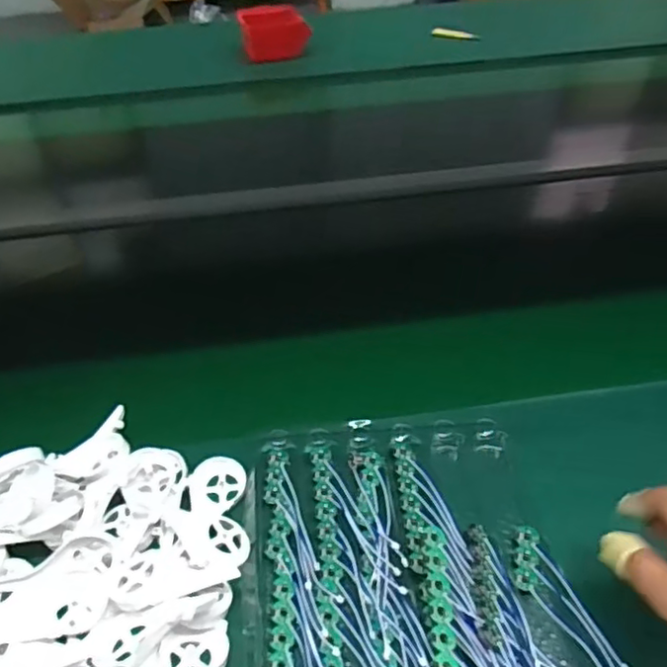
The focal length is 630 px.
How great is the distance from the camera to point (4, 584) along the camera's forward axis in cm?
44.5

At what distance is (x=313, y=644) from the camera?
16.17 inches

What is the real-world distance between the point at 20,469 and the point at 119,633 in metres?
0.15

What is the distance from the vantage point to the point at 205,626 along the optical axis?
428mm

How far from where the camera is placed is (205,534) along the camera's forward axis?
0.46 meters

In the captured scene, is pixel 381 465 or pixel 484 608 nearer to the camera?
pixel 484 608

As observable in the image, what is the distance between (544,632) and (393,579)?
0.11 meters

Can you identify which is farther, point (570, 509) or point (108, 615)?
point (570, 509)

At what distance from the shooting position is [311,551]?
0.46 meters

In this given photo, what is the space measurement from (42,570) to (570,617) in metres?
0.38

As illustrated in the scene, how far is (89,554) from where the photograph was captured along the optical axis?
461 millimetres

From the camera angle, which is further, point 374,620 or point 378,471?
point 378,471

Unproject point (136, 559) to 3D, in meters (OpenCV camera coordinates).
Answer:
(-0.147, 0.171, 0.456)

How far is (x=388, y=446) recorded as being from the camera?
0.54 metres

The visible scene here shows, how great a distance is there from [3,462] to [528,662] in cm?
40.9

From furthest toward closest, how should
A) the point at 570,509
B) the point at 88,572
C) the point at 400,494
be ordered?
the point at 570,509 → the point at 400,494 → the point at 88,572

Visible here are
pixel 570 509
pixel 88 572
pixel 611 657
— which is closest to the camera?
pixel 611 657

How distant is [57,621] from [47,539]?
2.59 inches

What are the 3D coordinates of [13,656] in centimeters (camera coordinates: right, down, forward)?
(-21.0, 21.3, 39.4)

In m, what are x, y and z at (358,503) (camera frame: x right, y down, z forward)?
(0.020, 0.139, 0.499)

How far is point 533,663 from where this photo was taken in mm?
393

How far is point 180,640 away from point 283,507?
124 mm

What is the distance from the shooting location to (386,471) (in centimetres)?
52.1
